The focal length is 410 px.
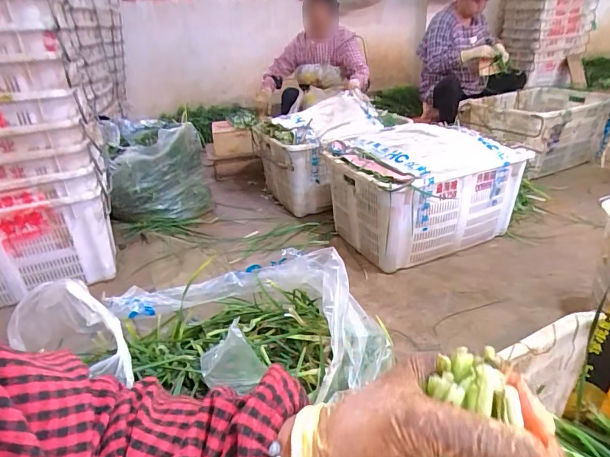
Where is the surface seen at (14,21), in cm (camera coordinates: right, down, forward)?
(-79.7, -56.9, 113.3)

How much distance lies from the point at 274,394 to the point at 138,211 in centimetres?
186.8

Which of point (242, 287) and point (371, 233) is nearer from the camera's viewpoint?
point (242, 287)

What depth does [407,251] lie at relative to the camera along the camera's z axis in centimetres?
155.4

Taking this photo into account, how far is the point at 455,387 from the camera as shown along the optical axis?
0.23 meters

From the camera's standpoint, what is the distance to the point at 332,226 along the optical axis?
183.6 centimetres

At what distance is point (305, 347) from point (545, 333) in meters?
0.40

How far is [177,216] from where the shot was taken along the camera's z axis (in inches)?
79.16

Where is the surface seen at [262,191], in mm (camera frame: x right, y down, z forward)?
(-249, -216, 2411)

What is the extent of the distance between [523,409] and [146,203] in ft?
6.27

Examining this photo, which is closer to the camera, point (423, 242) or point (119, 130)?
point (423, 242)

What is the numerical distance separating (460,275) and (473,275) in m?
0.04

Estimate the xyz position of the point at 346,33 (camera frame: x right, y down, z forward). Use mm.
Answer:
(268, -1267, 2685)

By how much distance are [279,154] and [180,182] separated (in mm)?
490

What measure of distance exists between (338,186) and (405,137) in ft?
1.07

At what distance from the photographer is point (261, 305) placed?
0.87 m

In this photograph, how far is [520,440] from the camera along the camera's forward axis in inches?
8.07

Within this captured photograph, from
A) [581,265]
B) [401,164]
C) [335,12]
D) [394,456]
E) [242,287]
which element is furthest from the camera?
[335,12]

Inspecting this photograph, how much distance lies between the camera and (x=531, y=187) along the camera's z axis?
6.960 ft

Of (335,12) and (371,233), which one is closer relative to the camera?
(371,233)

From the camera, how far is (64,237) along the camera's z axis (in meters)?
1.44

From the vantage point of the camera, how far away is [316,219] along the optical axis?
2017 mm

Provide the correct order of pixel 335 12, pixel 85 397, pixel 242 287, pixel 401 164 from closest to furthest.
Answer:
pixel 85 397, pixel 242 287, pixel 401 164, pixel 335 12
